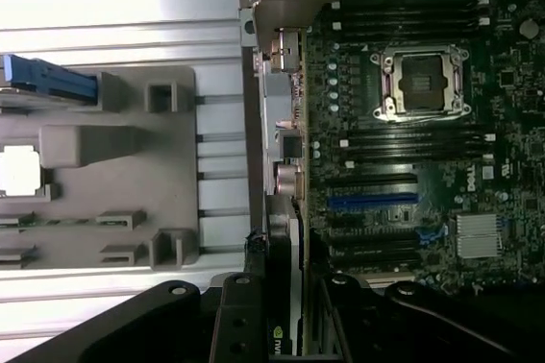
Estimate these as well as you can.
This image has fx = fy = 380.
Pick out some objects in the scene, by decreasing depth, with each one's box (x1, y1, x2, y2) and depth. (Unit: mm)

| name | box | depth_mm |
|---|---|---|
| blue plastic part | [328, 193, 419, 209] | 384 |
| blue plastic part | [415, 225, 448, 246] | 381 |
| blue plastic part | [3, 54, 98, 104] | 267 |

